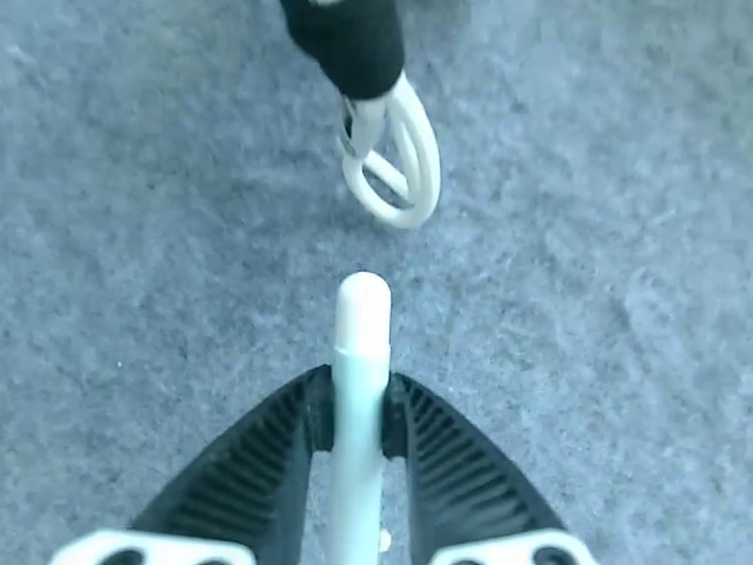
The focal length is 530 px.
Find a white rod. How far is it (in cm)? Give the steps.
Position in the image: (365, 300)
Edge pixels: (335, 418), (380, 419)
Span in pixels = sqrt((380 - 335)^2 + (419 - 418)^2) = 45 px
Real span ≈ 1.0 cm
Depth = focal length * real span / span in pixels = 530 * 1.0 / 45 = 11.8 cm
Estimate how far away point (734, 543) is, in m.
0.181
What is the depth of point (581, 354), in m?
0.190
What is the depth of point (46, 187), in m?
0.196
